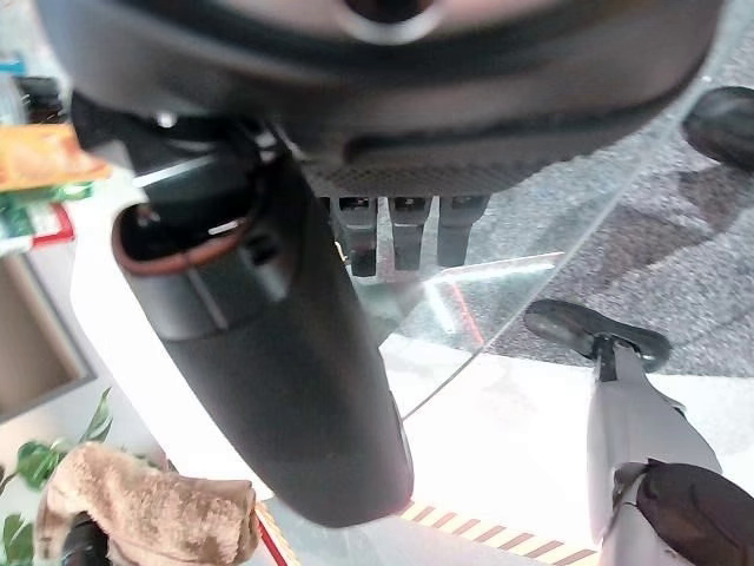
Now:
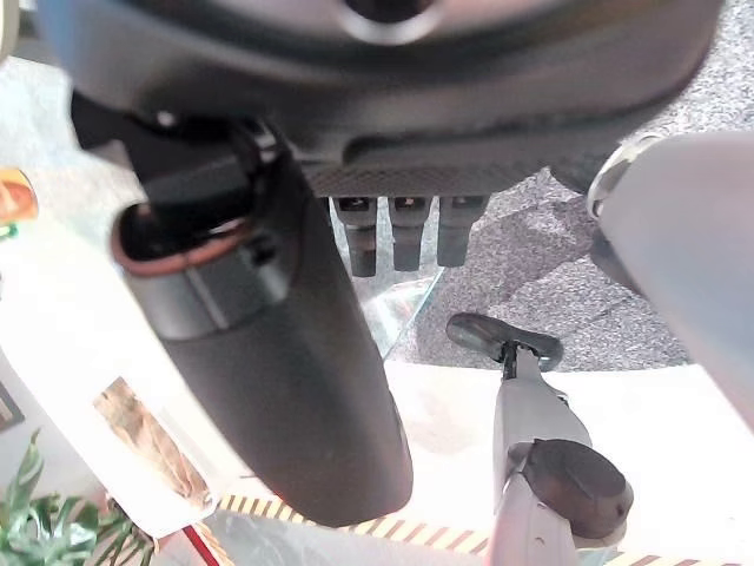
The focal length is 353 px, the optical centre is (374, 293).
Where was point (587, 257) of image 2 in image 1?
[718, 240]
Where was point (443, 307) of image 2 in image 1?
[522, 292]
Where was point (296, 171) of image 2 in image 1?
on the gripper
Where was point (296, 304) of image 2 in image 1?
on the gripper
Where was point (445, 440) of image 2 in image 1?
[511, 438]
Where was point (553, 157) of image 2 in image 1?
on the gripper
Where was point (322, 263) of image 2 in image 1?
on the gripper
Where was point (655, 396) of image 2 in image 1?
out of view
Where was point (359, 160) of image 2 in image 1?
on the gripper
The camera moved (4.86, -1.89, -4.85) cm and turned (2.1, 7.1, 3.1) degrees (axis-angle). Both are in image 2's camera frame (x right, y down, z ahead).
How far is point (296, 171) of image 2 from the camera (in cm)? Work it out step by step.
Same point in image 1: it moves with the camera, so can't triangulate
Estimated depth ~ 6.5 cm
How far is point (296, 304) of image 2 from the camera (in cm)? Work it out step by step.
Same point in image 1: it moves with the camera, so can't triangulate
Estimated depth ~ 6.8 cm
